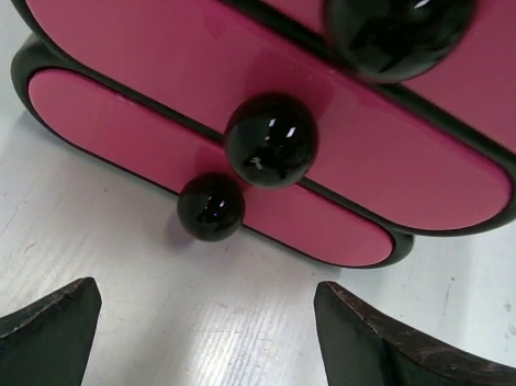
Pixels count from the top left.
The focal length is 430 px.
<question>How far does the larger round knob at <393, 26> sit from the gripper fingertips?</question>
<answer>9.6 centimeters</answer>
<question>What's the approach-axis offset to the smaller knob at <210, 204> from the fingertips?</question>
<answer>4.9 centimeters</answer>
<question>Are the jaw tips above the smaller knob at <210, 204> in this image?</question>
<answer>no</answer>
